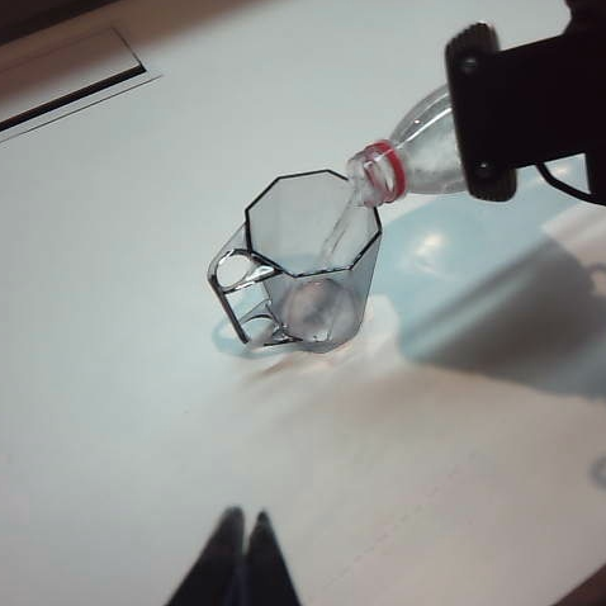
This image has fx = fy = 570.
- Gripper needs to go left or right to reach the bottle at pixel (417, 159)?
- Right.
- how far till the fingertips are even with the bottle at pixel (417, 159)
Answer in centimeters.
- ~22.5 centimeters.
